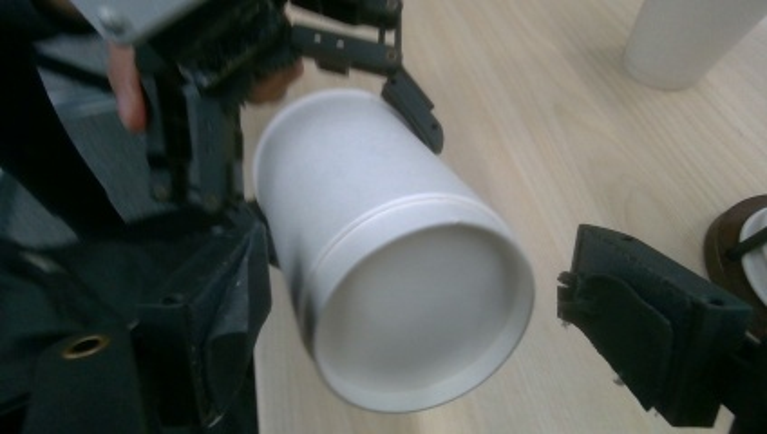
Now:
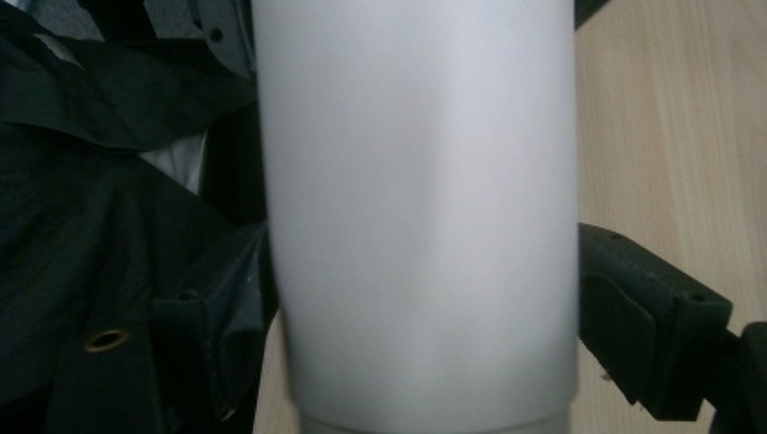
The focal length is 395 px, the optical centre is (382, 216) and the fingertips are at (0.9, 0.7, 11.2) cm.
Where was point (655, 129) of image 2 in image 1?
[520, 183]
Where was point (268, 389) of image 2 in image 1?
out of view
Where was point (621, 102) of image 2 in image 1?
[489, 171]
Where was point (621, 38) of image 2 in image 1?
[475, 126]
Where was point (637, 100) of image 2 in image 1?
[500, 166]
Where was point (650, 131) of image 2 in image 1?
[516, 186]
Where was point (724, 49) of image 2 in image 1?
[550, 112]
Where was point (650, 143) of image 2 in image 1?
[519, 195]
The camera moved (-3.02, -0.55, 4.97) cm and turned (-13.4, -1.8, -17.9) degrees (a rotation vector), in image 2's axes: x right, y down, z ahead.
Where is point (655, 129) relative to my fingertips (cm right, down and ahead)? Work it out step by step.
In image 1: (520, 183)
Lens distortion: small
Corrected for the turn = (520, 183) rotated by (13.4, 1.8, 17.9) degrees = (557, 136)
Parallax in x = 557 − 655 = -98 px
Pixels from centre = 557 − 382 = 175 px
Depth = (focal length × move right − pixels from centre × move ahead) / parallax = (395 × (-3.02) − 175 × 4.97) / (-98) = (-1192.9 − 869.75) / (-98) = -2062.65 / (-98) = 21.0 cm
Right of the camera ≈ 14.7 cm
Down from the camera ≈ -4.7 cm
Offset = (right, down, depth) − fingertips = (14.7, -4.7, 21.0) − (0.9, 0.7, 11.2) = (13.8, -5.4, 9.8) cm
Between the fingers? no
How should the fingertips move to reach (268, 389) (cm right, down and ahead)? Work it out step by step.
In image 1: out of view, so can't triangulate
Depth by eye ≈ 15.9 cm
Right of the camera = (x − centre x) × depth / focal length = (268 − 382) × 15.9 / 395 = -4.6 cm
Down from the camera = (y − centre y) × depth / focal length = (389 − 216) × 15.9 / 395 = 7.0 cm
Offset = (right, down, depth) − fingertips = (-4.6, 7.0, 15.9) − (0.9, 0.7, 11.2) = (-5.5, 6.3, 4.7) cm
Between the fingers? no
